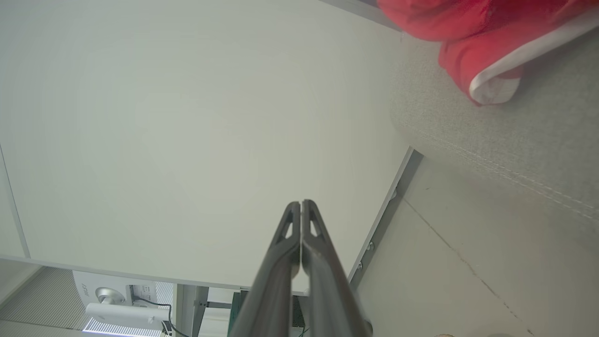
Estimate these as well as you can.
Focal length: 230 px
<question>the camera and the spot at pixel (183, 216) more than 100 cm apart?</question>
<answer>no</answer>
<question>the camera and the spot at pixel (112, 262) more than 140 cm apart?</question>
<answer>no</answer>
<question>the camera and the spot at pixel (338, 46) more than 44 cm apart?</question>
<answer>yes</answer>
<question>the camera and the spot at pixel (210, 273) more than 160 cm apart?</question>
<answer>no</answer>
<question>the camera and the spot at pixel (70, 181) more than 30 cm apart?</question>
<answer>yes</answer>
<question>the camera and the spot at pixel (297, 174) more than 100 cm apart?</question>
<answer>no</answer>
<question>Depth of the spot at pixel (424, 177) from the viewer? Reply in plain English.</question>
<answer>It's 75.4 cm away.</answer>
